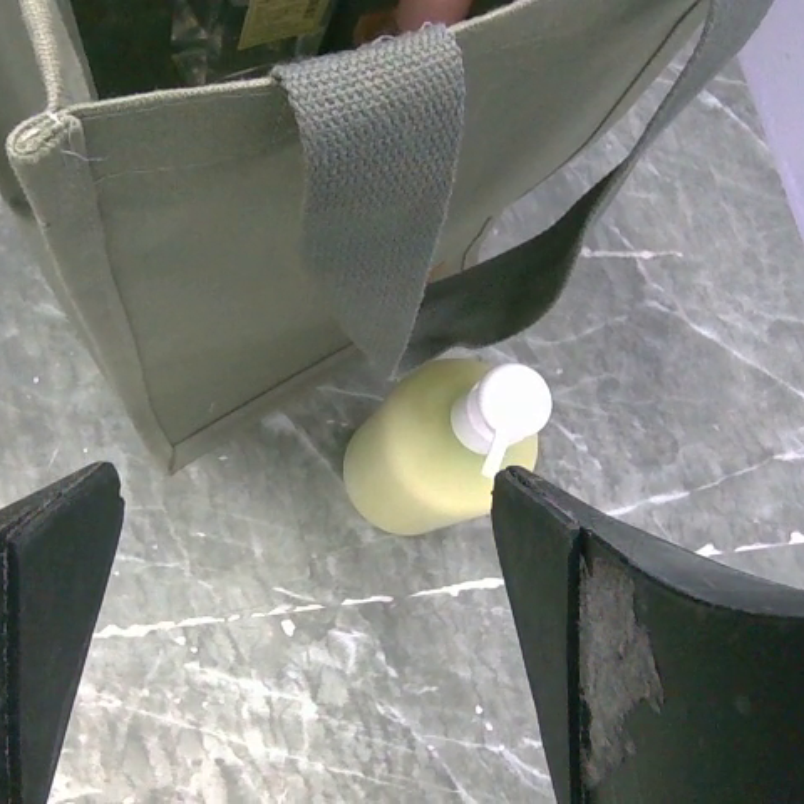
the bag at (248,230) along-axis offset from the gripper tips: 7.8 cm
the white cap along-axis offset from the gripper tips: 7.7 cm
